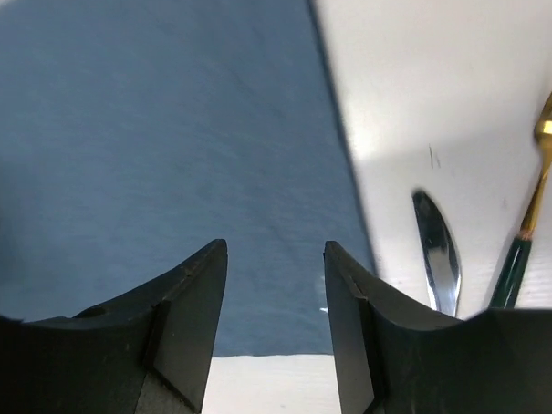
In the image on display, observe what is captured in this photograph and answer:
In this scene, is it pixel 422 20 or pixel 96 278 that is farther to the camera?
pixel 96 278

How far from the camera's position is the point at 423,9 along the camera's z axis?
22.2 cm

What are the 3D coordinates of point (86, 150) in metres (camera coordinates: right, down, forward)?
(-0.182, -0.054, 0.347)

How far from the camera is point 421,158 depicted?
243mm

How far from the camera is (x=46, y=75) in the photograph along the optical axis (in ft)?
1.130

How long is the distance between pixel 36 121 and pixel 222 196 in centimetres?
21.9

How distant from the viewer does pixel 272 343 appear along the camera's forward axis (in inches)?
12.44

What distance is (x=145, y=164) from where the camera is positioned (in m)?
0.324

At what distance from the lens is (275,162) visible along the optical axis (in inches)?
10.96

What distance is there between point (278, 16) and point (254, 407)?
345mm

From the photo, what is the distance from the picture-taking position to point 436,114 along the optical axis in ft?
0.765

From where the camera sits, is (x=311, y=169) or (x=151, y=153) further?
(x=151, y=153)

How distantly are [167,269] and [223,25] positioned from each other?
0.218 metres

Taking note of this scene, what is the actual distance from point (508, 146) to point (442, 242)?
0.076 meters

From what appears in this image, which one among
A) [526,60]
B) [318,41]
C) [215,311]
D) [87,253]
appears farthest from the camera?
[87,253]

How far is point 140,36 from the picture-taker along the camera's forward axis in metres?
0.297

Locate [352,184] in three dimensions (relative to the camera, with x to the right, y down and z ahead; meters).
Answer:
(0.056, -0.016, 0.261)

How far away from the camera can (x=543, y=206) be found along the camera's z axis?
222mm

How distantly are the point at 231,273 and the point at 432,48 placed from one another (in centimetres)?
23.1

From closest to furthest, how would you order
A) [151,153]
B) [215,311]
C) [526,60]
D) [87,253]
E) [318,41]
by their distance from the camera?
[215,311] < [526,60] < [318,41] < [151,153] < [87,253]

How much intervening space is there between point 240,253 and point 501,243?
7.75 inches

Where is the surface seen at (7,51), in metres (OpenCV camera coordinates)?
(-0.263, -0.153, 0.355)

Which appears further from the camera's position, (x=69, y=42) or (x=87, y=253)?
(x=87, y=253)
